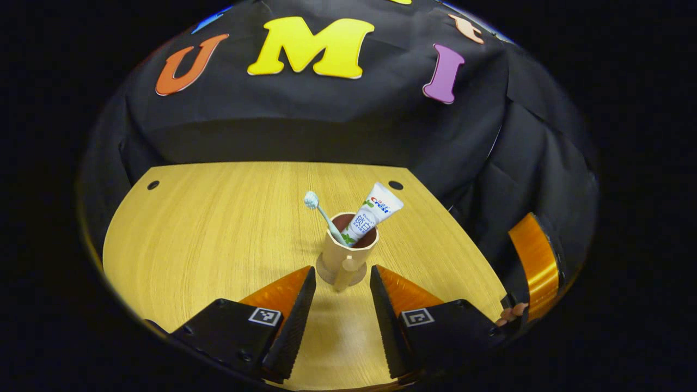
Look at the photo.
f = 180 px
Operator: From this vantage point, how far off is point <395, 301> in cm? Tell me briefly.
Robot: Estimated at 8.4 cm.
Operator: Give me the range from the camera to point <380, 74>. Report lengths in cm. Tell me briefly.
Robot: Roughly 34.8 cm.
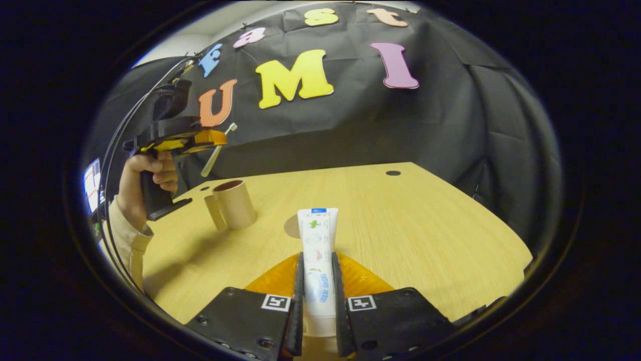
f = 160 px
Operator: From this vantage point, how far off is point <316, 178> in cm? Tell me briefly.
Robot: Estimated at 58.2 cm.
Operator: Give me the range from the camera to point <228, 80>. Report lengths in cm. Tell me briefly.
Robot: Roughly 61.2 cm.
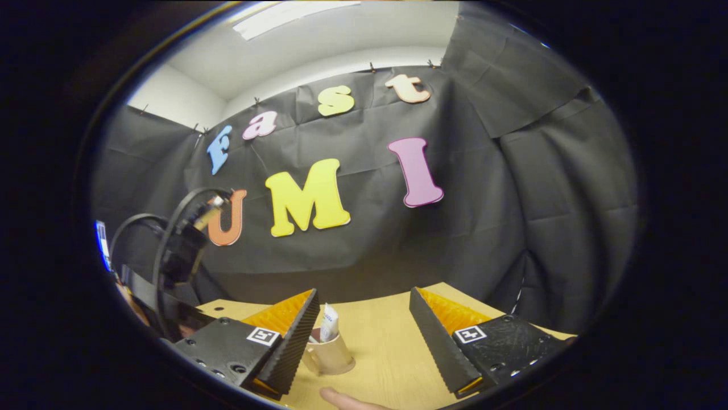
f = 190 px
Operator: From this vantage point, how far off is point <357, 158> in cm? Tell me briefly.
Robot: Estimated at 76.1 cm.
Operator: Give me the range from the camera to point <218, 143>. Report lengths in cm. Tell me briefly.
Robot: Roughly 93.7 cm.
